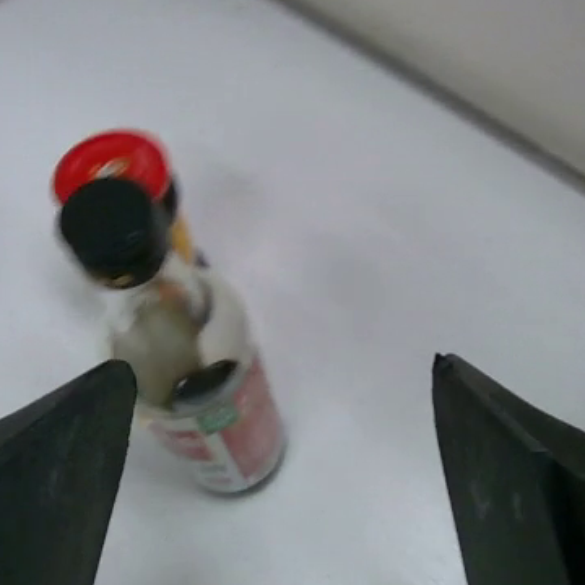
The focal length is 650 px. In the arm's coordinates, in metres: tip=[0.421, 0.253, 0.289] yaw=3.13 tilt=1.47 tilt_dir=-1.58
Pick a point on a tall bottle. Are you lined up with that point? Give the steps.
Tall bottle: pixel (177, 324)
Going straight down, the gripper lands at: (318, 579)
Error right in the image ≈ -0.047 m
Error up in the image ≈ 0.057 m
Image right, in the arm's axes = (cos(yaw), sin(yaw)) = (cos(3.13), sin(3.13)) = (-1.000, 0.012)
Image up, in the arm's axes = (-sin(yaw), cos(yaw)) = (-0.012, -1.000)
Move = error right × image right + error up × image up = -0.047 × (-1.000, 0.012) + 0.057 × (-0.012, -1.000) = (0.046, -0.058) m
New position = tip + move = (0.421, 0.253) + (0.046, -0.058) = (0.467, 0.195) m
Length of the move = √(0.046² + (-0.058)²) = 0.074 m
Lined up (within 0.02 m)? 0.074 ≥ 0.02, so no
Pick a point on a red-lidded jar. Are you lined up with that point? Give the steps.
Red-lidded jar: pixel (130, 155)
Going straight down, the gripper lands at: (318, 579)
Error right in the image ≈ -0.097 m
Error up in the image ≈ 0.196 m
Image right, in the arm's axes = (cos(yaw), sin(yaw)) = (cos(3.13), sin(3.13)) = (-1.000, 0.012)
Image up, in the arm's axes = (-sin(yaw), cos(yaw)) = (-0.012, -1.000)
Move = error right × image right + error up × image up = -0.097 × (-1.000, 0.012) + 0.196 × (-0.012, -1.000) = (0.095, -0.197) m
New position = tip + move = (0.421, 0.253) + (0.095, -0.197) = (0.516, 0.056) m
Length of the move = √(0.095² + (-0.197)²) = 0.219 m
Lined up (within 0.02 m)? 0.219 ≥ 0.02, so no
